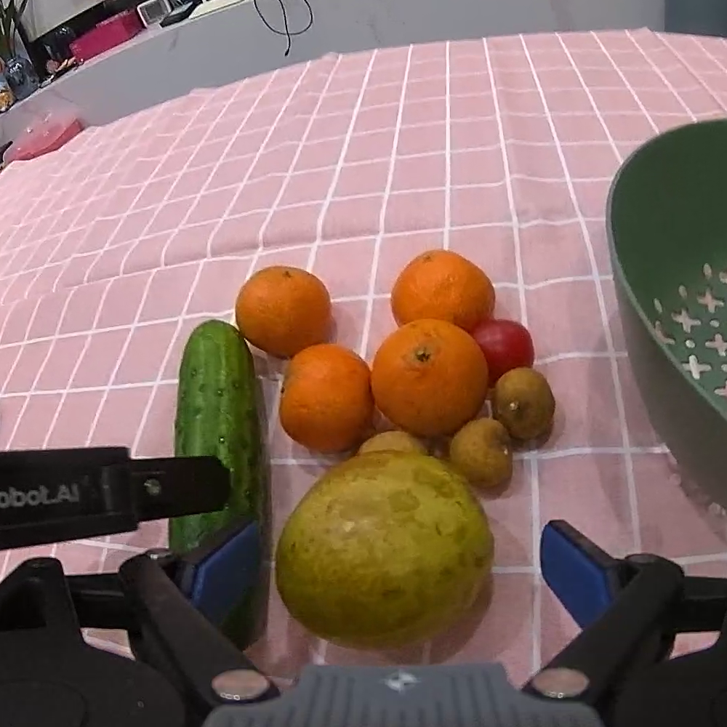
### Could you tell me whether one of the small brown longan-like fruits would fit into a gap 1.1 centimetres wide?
No.

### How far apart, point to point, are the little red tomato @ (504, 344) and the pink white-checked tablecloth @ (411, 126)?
24.7 centimetres.

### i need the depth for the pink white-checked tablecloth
38.0 centimetres.

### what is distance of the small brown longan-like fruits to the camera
20.3 centimetres.

